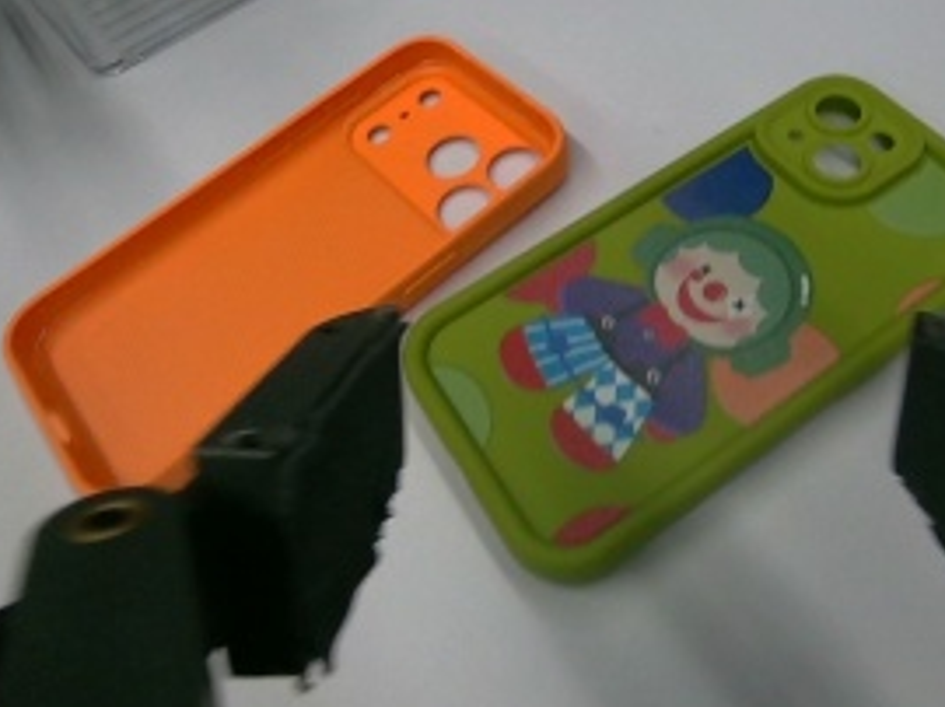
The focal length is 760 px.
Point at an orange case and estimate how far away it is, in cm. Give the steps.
Position in the image: (316, 236)
Opposite edges: (47, 434), (527, 95)
Span in pixels = sqrt((527 - 47)^2 + (434 - 95)^2) = 588 px
Actual span ≈ 15.6 cm
Depth = focal length * actual span / span in pixels = 760 * 15.6 / 588 = 20.2 cm
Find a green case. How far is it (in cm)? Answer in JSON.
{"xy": [631, 358], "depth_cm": 17.8}
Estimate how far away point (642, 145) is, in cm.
22.5
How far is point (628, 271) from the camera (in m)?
0.190
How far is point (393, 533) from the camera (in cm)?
17.4
